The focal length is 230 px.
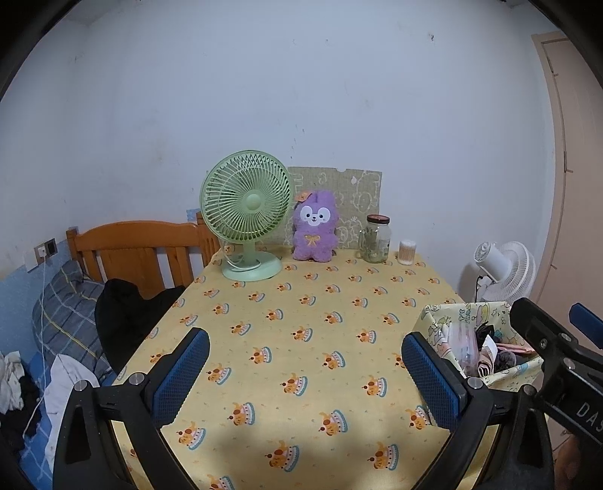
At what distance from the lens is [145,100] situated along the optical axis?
570mm

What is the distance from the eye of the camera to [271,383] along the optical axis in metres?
0.304

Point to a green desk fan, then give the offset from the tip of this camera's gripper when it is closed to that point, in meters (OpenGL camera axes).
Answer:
(247,211), offset (-0.122, 0.147, -0.350)

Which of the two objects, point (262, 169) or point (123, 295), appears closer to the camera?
point (262, 169)

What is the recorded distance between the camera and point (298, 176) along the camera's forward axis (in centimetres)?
72.0

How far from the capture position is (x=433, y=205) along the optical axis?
2.436 feet

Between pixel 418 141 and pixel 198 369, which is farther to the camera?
pixel 418 141

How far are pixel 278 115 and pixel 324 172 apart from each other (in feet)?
0.806

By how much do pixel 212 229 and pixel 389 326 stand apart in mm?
424

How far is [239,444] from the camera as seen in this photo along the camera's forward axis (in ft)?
0.679

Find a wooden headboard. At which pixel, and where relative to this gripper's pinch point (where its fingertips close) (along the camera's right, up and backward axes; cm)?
(140, 245), offset (-67.2, 11.0, -64.7)

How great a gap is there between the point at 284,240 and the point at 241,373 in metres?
0.550

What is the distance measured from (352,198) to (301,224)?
203mm

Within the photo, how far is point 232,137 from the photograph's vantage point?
2.174 feet

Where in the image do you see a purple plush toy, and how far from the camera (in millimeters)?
(315,226), 681 millimeters

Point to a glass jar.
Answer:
(375, 239)

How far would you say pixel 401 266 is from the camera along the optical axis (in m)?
0.681

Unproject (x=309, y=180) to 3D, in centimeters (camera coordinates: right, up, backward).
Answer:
(1.8, 27.1, -72.6)

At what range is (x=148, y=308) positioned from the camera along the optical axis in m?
0.800

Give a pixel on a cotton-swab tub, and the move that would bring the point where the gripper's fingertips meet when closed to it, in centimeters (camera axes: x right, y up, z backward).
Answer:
[407, 252], offset (32.8, 7.1, -55.5)

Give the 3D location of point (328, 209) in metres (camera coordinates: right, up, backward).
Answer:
(0.073, 0.166, -0.695)

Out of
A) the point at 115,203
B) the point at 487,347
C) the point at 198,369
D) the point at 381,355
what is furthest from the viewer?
the point at 115,203
